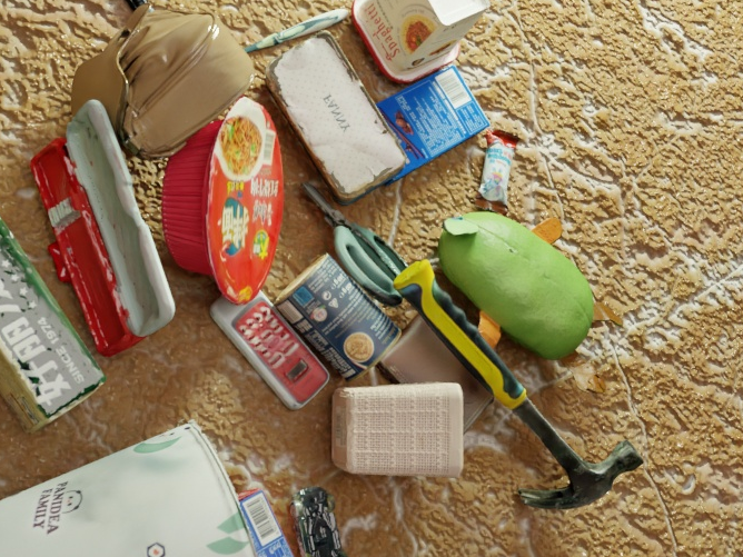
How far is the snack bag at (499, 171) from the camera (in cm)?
118.0
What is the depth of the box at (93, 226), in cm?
89.6
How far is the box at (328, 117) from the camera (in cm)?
107.2
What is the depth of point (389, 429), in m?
0.946
